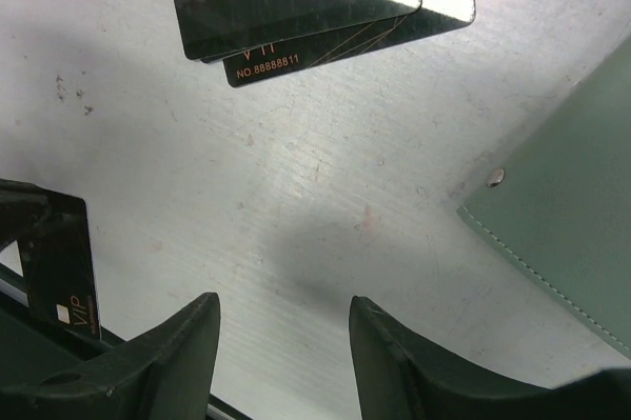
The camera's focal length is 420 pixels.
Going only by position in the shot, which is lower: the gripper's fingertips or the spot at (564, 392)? the spot at (564, 392)
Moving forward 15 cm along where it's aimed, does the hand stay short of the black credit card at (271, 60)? no
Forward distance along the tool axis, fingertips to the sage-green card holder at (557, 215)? about 0.6 cm
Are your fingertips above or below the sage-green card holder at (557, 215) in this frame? below
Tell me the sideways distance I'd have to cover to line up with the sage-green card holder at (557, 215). 8.3 cm to the right
